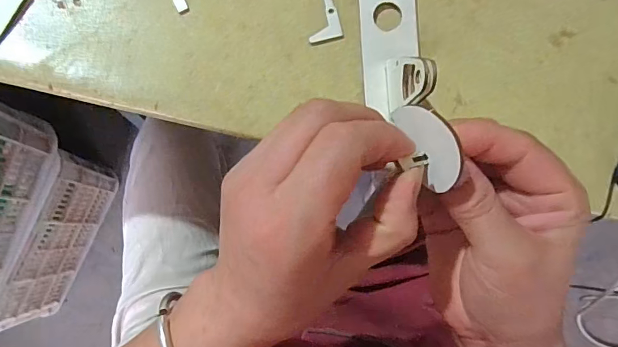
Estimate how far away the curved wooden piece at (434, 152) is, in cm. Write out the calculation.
Edge pixels: (406, 105), (451, 189)
Actual size: about 4.5 cm
Apparent size = sqrt((451 - 406)^2 + (189 - 105)^2) = 95 px
Focal length: about 430 px
Distance = focal length * actual size / apparent size = 430 * 4.5 / 95 = 20.4 cm
